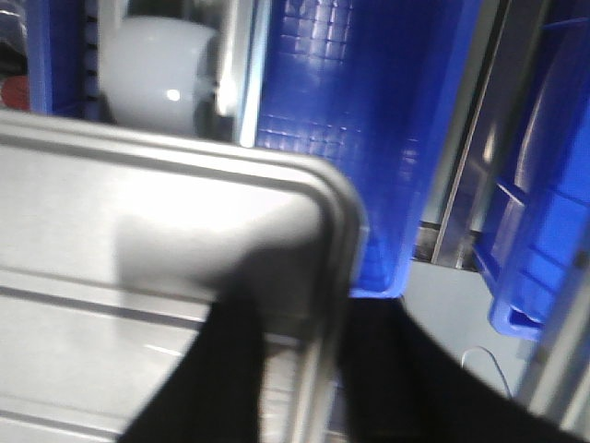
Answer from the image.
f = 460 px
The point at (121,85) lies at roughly 0.120 m from the camera.
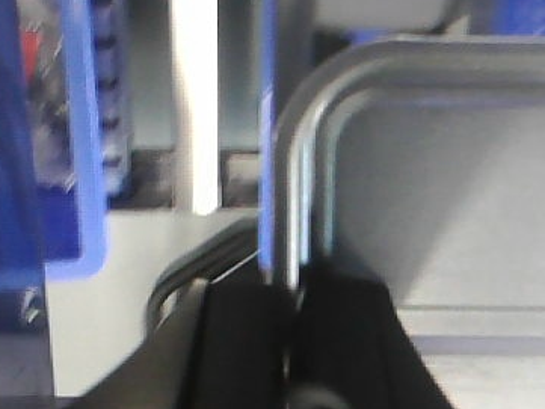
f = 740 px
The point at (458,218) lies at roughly 0.117 m from the camera.
